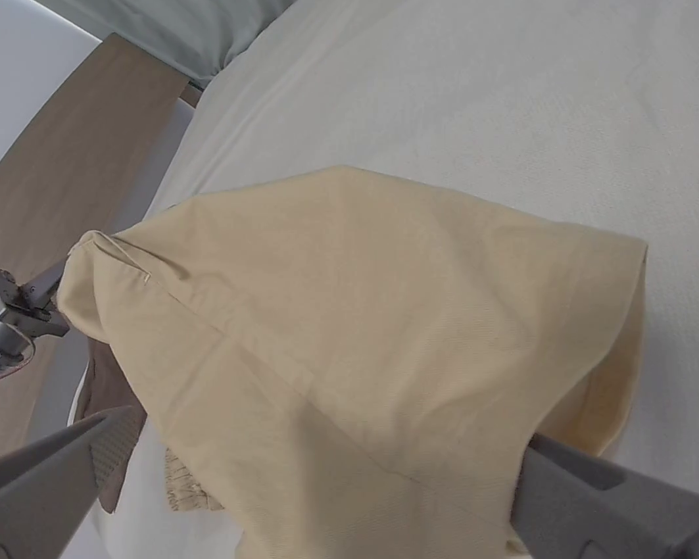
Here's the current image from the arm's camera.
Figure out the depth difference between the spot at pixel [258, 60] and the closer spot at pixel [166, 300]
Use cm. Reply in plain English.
The spot at pixel [258, 60] is farther by 59.4 centimetres.
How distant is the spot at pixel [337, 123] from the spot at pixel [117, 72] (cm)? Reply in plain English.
116.5 centimetres
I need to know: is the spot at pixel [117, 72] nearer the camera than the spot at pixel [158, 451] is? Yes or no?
no
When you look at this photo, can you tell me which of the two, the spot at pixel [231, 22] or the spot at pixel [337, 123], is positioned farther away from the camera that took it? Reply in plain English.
That's the spot at pixel [231, 22].
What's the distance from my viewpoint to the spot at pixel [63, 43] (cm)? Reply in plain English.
83.8 centimetres or so.
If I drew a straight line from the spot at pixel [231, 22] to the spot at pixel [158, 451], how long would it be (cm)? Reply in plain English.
Roughly 131.6 centimetres.
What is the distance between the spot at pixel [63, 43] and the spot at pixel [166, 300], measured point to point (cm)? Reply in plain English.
148.4 centimetres
